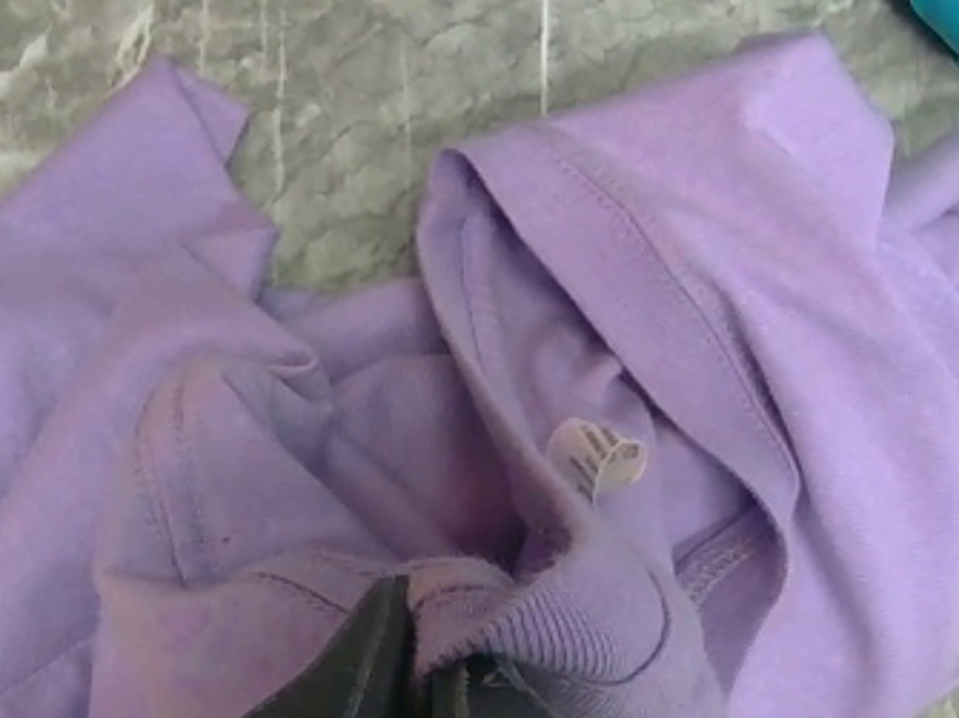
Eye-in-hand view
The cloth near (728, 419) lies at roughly 24.6 cm from the camera.
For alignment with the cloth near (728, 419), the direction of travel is right.
